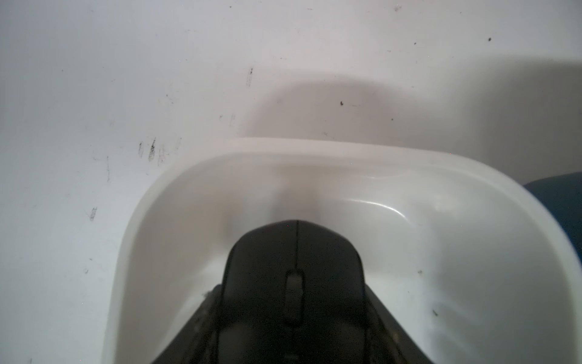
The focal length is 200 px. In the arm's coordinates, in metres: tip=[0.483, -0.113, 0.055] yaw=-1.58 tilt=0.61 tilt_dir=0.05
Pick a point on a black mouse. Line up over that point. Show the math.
Black mouse: at (316, 300)
Going straight down, the gripper lands at: (289, 293)
Gap right in the image ≈ 0.011 m
Gap up in the image ≈ 0.007 m (measured in the arm's xy plane; from this camera angle, the point appears below the landing spot)
Image right, in the arm's axes = (cos(yaw), sin(yaw)) = (cos(-1.58), sin(-1.58)) = (-0.009, -1.000)
Image up, in the arm's axes = (-sin(yaw), cos(yaw)) = (1.000, -0.009)
Move = gap right · image right + gap up · image up = 0.011 · (-0.009, -1.000) + 0.007 · (1.000, -0.009) = (0.007, -0.011) m
Target = tip + move = (0.483, -0.113) + (0.007, -0.011) = (0.490, -0.124) m
Distance to move = √(0.007² + (-0.011)²) = 0.013 m
Lined up to begin with (within 0.02 m)? 0.013 < 0.02, so yes
